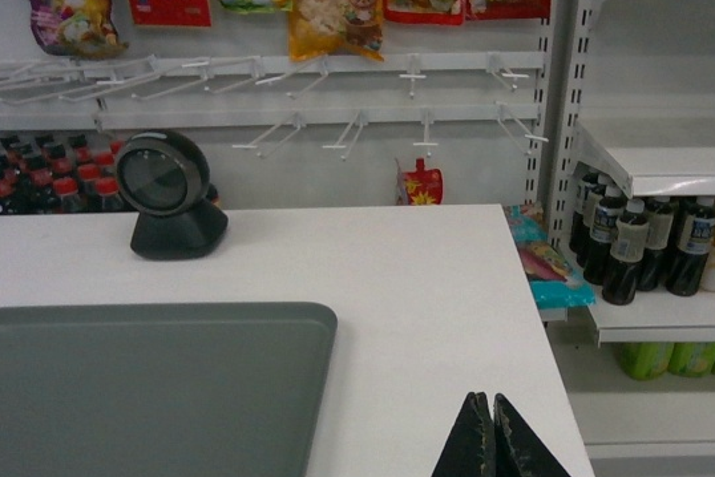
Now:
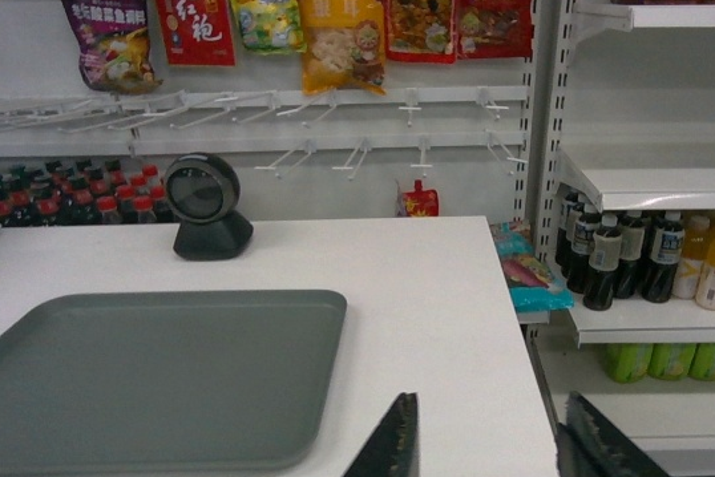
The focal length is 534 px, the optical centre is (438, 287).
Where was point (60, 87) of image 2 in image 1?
[11, 49]
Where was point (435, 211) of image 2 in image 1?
[438, 193]
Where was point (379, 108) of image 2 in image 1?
[376, 76]
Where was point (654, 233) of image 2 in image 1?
[684, 219]
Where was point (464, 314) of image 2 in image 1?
[481, 332]
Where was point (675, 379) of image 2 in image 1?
[698, 376]
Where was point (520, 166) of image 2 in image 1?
[533, 143]
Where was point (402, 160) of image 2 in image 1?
[402, 135]
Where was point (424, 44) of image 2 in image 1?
[428, 2]
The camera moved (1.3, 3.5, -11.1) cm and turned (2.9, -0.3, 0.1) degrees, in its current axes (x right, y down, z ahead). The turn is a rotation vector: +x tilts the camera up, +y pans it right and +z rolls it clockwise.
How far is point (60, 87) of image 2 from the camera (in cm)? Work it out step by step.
In image 1: (11, 49)
Lens distortion: small
Without the rotation = (11, 49) rotated by (-2.9, 0.3, -0.1) degrees = (24, 82)
Shift in x = 24 - 60 = -36 px
Pixels from centre = 24 - 438 = -414 px
Depth = (focal length · move right - pixels from centre · move ahead) / shift = (534 · 1.3 - (-414) · (-11.1)) / (-36) = (694.2 - 4595.4) / (-36) = -3901.2 / (-36) = 108.4 cm
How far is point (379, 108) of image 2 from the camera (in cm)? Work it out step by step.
In image 1: (376, 76)
Lens distortion: small
Without the rotation = (376, 76) rotated by (-2.9, 0.3, -0.1) degrees = (380, 107)
Shift in x = 380 - 379 = 1 px, too small to triangulate
Estimated depth ≈ 115.1 cm
